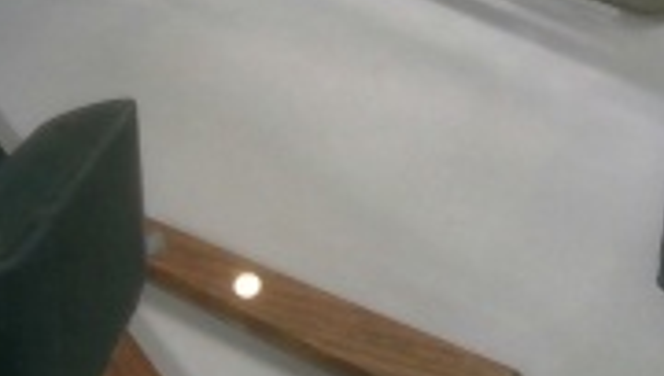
Which is the more faraway one, point <46, 282> or point <153, 9>?
=> point <153, 9>
Between point <651, 296> and point <577, 130>, which is at greater depth?
=> point <577, 130>
Could you estimate how far point <83, 5> is from the camera in m? Just the number.
=> 0.278
